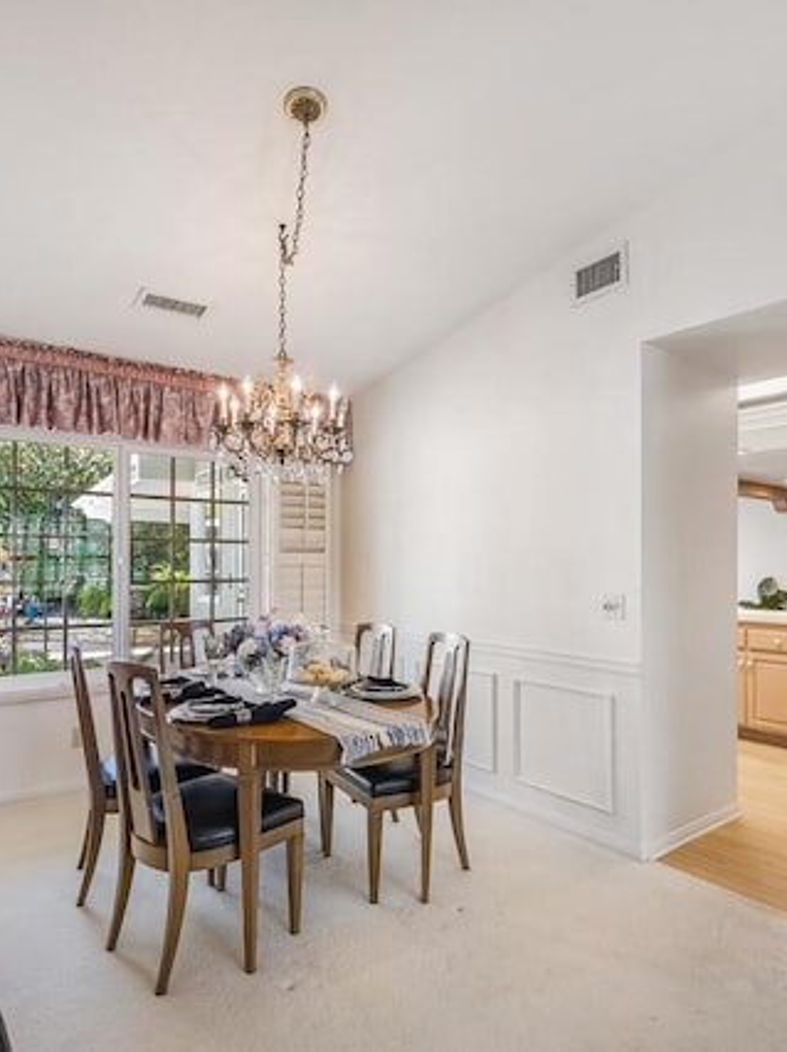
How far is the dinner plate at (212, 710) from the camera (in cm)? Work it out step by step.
Opposite edges: (181, 708), (239, 710)
Real span ≈ 21.9 cm
Span in pixels = √((239 - 181)² + (710 - 708)²) = 58 px
Focal length ≈ 690 px
Depth = focal length × real span / span in pixels = 690 × 21.9 / 58 = 260.5 cm
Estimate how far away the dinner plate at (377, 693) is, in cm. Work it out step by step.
Opposite edges: (345, 694), (420, 692)
Real span ≈ 33.0 cm
Span in pixels = √((420 - 345)² + (694 - 692)²) = 75 px
Depth = focal length × real span / span in pixels = 690 × 33.0 / 75 = 303.6 cm
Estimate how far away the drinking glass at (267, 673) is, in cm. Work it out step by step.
Opposite edges: (271, 653), (271, 699)
Real span ≈ 19.3 cm
Span in pixels = 699 - 653 = 46 px
Depth = focal length × real span / span in pixels = 690 × 19.3 / 46 = 289.5 cm
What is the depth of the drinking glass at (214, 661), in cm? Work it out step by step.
Opposite edges: (206, 629), (217, 686)
Real span ≈ 27.2 cm
Span in pixels = √((217 - 206)² + (686 - 629)²) = 58 px
Depth = focal length × real span / span in pixels = 690 × 27.2 / 58 = 323.6 cm
